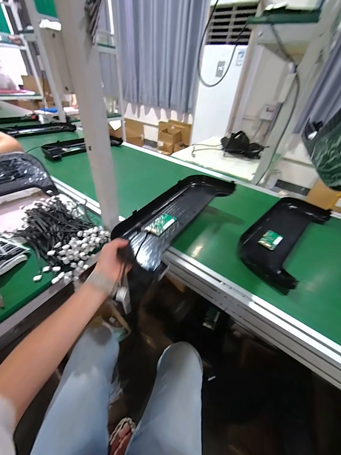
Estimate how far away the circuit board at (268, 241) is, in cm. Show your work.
Opposite edges: (276, 232), (264, 247)
Physical size ≈ 6.6 cm
Size in pixels = √((276 − 264)² + (247 − 232)²) = 19 px
Focal length ≈ 170 px
Depth = focal length × physical size / size in pixels = 170 × 6.6 / 19 = 59.1 cm
